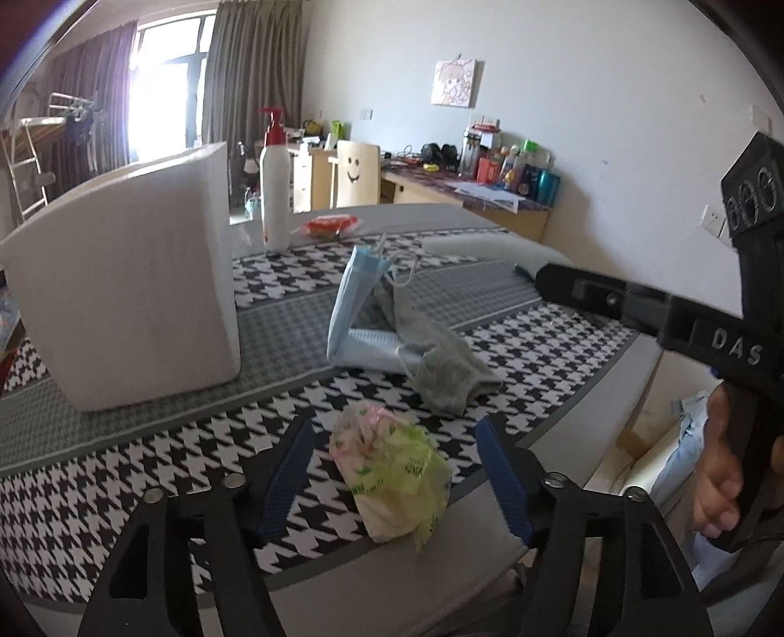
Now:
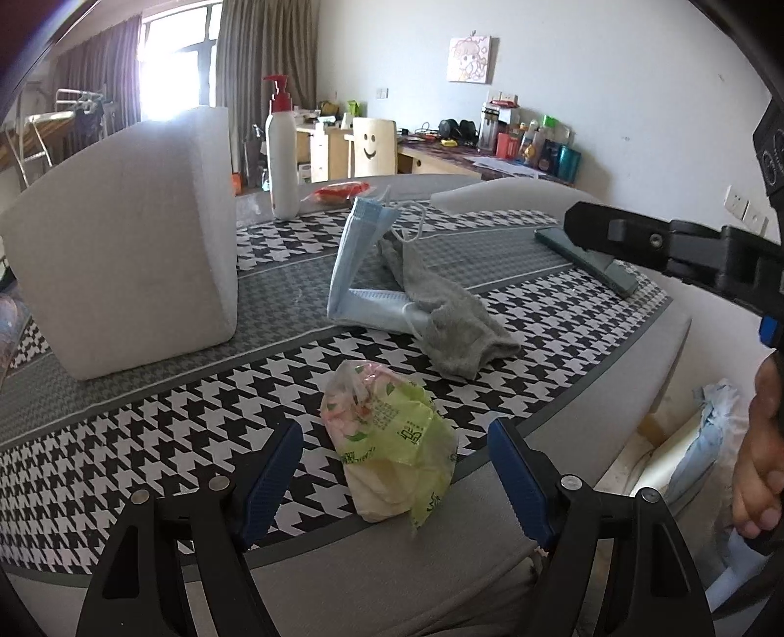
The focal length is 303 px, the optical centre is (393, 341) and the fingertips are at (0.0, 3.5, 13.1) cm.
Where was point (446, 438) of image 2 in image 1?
[442, 471]
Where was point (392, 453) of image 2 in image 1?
[398, 485]
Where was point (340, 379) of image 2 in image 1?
[346, 420]
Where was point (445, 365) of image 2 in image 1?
[435, 403]
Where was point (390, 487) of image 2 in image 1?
[396, 512]
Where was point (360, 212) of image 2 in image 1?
[359, 264]
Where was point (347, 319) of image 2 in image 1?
[345, 360]
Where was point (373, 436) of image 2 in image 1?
[379, 470]
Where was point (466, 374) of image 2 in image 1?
[454, 411]
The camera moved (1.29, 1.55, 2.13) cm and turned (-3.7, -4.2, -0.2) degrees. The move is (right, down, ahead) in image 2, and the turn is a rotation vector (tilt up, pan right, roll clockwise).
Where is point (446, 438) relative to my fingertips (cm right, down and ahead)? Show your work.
Match in image 1: (442, 471)
Lens distortion: too large to triangulate
Depth: about 12.9 cm
Right of the camera: about 2.3 cm
Down from the camera: about 4.3 cm
From the fingertips = (right, down, depth) - fingertips = (2.3, 4.3, 12.9) - (0.0, 3.5, 13.1) = (2.3, 0.8, -0.2) cm
Between the fingers? maybe
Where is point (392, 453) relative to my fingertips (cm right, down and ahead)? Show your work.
Match in image 1: (398, 485)
Lens distortion: small
Without the rotation = (398, 485) rotated by (3.7, 4.2, 0.2) degrees = (419, 462)
Parallax in x = 419 - 392 = 27 px
Pixels from centre = 419 - 393 = 26 px
Depth = (focal length * move right - pixels from centre * move ahead) / parallax = (303 * 1.29 - 26 * 2.13) / 27 = (390.87 - 55.38) / 27 = 335.49 / 27 = 12.4 cm
Right of the camera: about -0.1 cm
Down from the camera: about 4.9 cm
From the fingertips = (right, down, depth) - fingertips = (-0.1, 4.9, 12.4) - (0.0, 3.5, 13.1) = (-0.1, 1.4, -0.7) cm
Between the fingers? maybe
